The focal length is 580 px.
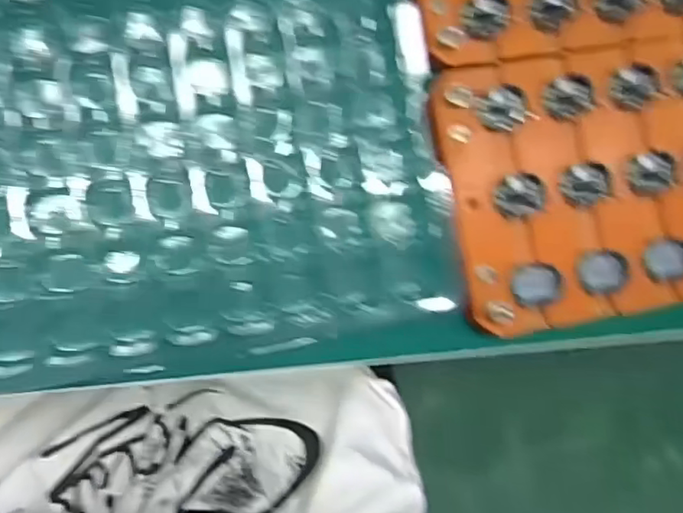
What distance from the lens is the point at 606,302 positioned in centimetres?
36.9

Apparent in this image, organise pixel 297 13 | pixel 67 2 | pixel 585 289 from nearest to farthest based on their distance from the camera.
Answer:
1. pixel 67 2
2. pixel 297 13
3. pixel 585 289

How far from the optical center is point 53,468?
1.278ft

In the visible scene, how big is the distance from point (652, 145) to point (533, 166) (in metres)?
0.078

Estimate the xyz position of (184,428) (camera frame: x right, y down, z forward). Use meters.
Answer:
(-0.122, 0.131, 0.444)

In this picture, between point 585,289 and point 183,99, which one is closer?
point 183,99

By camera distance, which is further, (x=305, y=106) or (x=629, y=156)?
(x=629, y=156)

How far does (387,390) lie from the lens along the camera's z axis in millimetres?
500

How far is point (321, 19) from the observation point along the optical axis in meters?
0.331

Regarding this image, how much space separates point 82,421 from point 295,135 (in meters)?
0.265

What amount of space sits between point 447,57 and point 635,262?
157mm

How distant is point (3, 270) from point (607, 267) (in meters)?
0.332

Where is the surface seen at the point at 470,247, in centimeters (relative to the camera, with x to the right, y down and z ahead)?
(6.8, -0.6, 34.6)

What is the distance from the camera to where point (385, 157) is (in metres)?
0.340

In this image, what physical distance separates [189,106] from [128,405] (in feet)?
0.832

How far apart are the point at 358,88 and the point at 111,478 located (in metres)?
0.328

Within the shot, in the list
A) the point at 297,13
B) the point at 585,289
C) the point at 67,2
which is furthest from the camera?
the point at 585,289

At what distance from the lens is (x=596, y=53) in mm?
365

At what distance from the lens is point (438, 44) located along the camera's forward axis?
1.099 ft

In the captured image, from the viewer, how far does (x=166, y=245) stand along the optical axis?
0.308 meters

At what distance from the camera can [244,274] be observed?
322 millimetres

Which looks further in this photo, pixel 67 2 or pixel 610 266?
pixel 610 266

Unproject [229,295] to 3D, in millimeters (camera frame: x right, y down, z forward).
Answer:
(-63, 21, 321)
